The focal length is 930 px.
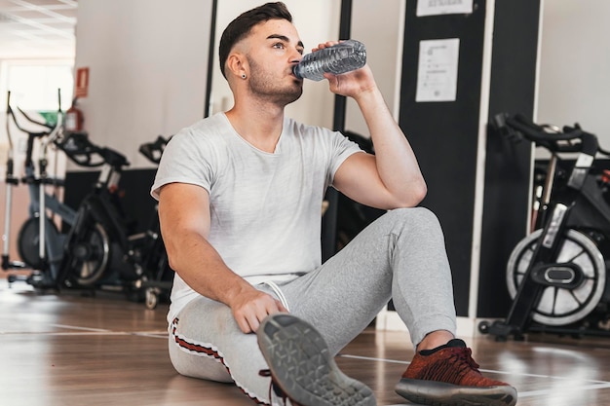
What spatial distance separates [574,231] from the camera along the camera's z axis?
152 inches

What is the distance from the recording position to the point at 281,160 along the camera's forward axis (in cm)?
191

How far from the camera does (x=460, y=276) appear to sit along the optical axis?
399cm

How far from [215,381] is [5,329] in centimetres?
134

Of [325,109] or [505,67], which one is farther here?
[325,109]

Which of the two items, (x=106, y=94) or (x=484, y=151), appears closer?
(x=484, y=151)

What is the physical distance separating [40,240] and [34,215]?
0.84ft

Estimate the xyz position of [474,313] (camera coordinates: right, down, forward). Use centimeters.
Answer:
(72, 48, 396)

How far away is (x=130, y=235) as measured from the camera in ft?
19.1

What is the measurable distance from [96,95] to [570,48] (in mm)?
3472

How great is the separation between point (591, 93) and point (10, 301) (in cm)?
317

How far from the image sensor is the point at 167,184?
1.75 metres

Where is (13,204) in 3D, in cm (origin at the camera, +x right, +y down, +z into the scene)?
(-309, 2, 980)

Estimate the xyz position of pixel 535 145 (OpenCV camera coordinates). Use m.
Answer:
(1.02, -0.25, 4.08)

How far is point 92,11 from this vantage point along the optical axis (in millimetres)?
6891

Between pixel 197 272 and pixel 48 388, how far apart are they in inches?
14.0

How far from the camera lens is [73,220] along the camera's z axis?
20.6 feet

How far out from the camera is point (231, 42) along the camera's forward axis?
2.02 m

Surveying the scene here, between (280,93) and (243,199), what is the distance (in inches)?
9.5

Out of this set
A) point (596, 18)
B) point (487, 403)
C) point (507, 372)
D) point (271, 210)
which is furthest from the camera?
point (596, 18)

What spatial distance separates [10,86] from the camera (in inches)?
448

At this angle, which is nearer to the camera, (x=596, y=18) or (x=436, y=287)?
(x=436, y=287)

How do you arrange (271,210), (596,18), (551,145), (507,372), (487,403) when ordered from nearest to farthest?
(487,403)
(271,210)
(507,372)
(551,145)
(596,18)
